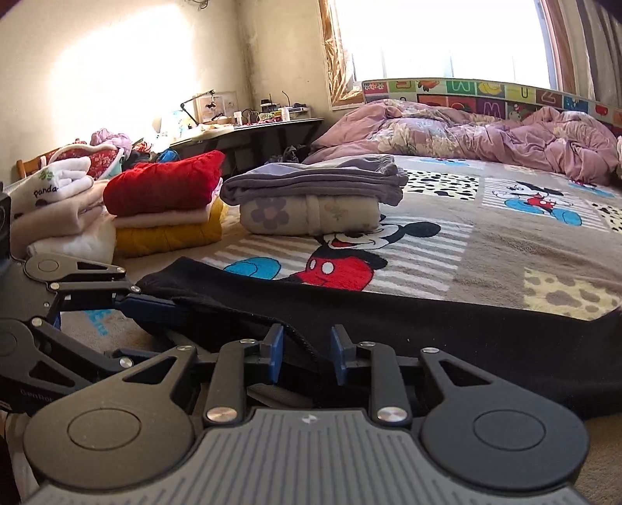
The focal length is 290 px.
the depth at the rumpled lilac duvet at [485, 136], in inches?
approx. 40.6 inches
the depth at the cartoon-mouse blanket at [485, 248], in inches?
approx. 13.2 inches
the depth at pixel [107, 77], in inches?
approx. 45.8 inches
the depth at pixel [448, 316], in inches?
approx. 7.5 inches
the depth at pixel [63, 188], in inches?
approx. 13.6 inches
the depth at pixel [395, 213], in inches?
approx. 19.5 inches
